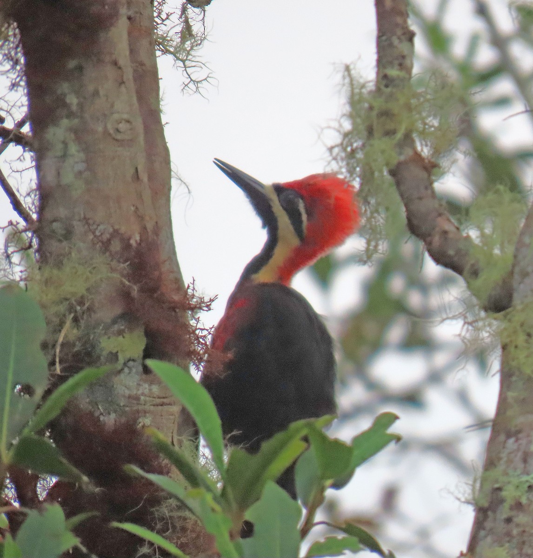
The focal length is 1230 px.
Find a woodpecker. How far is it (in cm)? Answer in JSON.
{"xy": [279, 315], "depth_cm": 68.9}
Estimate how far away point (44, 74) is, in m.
0.486
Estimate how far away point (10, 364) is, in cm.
39.6
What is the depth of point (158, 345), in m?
0.473
